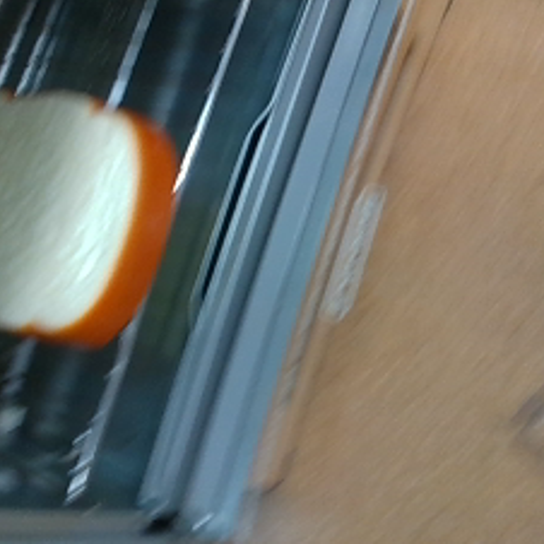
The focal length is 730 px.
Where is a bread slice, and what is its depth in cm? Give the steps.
Position in the image: (39, 225)
Edges: (4, 327), (81, 97)
Apparent size = √((81 − 4)² + (327 − 97)²) = 243 px
Actual size ≈ 9.7 cm
Distance = focal length × actual size / apparent size = 730 × 9.7 / 243 = 29.1 cm
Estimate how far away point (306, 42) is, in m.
0.342
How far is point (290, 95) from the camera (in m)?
0.339
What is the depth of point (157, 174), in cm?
28.0
